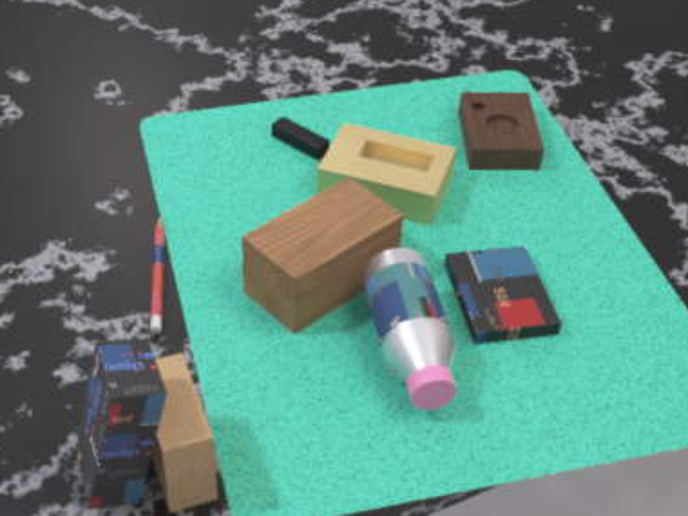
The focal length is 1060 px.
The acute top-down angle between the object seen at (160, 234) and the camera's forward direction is 8°.
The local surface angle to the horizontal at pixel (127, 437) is 90°.
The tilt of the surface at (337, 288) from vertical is 0°.
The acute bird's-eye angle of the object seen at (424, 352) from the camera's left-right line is 79°.
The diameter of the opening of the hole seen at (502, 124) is 0.03 metres.
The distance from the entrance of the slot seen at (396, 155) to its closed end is 0.01 metres.
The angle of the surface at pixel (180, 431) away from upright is 90°.
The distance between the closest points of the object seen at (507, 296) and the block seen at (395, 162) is 0.05 metres.
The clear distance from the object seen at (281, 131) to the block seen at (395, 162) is 0.01 metres.
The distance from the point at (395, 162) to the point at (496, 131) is 0.10 metres.
